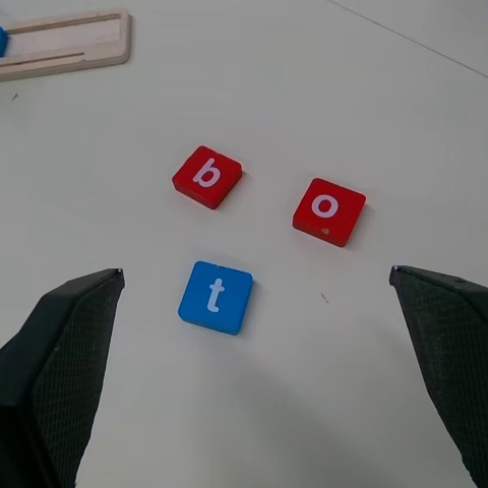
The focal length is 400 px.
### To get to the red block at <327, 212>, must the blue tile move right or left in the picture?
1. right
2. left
1

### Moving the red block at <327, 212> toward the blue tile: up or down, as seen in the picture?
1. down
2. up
1

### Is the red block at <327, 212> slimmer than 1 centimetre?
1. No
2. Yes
1

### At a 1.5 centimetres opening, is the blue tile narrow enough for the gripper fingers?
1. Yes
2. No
2

